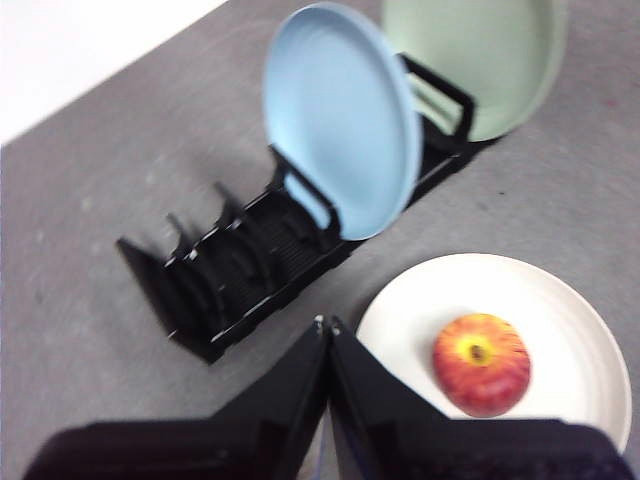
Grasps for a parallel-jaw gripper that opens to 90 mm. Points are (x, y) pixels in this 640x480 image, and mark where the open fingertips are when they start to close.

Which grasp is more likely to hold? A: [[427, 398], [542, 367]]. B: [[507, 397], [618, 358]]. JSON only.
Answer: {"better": "A", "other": "finger_hits_object"}

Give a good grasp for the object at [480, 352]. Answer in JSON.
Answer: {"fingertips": [[421, 342], [541, 396]]}

